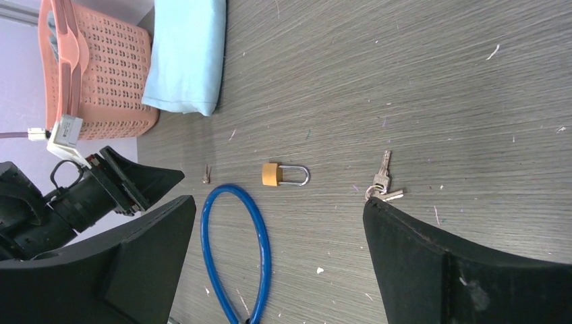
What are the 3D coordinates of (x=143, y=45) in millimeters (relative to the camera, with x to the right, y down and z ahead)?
(-308, -266, 642)

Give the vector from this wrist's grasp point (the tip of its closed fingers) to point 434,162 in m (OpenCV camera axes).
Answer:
(0.136, -0.021, 0.103)

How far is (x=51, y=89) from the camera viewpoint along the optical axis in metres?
0.648

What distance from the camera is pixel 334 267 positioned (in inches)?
13.04

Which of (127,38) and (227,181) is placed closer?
(227,181)

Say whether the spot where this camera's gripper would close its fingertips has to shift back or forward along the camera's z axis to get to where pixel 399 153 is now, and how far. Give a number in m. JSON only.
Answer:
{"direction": "forward", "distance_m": 0.125}

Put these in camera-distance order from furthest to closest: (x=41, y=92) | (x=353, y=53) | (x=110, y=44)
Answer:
1. (x=41, y=92)
2. (x=110, y=44)
3. (x=353, y=53)

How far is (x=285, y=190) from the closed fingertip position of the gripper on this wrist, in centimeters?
23.2

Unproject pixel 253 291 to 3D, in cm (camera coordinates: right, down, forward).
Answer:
(-4.2, 18.8, 43.5)

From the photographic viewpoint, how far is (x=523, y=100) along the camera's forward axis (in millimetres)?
209

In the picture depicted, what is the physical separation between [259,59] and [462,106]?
269mm

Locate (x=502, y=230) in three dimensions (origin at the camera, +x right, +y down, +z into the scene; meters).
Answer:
(0.168, 0.049, 0.220)

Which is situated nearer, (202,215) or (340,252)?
(340,252)

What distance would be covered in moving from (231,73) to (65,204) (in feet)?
0.946

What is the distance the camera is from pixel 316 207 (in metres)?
0.346

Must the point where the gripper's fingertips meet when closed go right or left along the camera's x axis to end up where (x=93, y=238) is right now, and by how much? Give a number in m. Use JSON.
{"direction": "left", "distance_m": 0.054}

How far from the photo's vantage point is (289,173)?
1.232 ft

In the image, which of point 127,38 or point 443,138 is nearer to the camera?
point 443,138

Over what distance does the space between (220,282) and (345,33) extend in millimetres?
425

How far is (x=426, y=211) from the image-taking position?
0.849 ft

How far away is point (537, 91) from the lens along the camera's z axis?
0.203 meters

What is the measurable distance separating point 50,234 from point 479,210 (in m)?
0.452

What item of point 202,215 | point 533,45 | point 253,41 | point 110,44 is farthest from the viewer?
point 110,44

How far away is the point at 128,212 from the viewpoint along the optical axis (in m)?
0.394

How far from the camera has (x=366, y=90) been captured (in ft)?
0.972

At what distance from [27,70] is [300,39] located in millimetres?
696

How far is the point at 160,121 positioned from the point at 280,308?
47.2cm
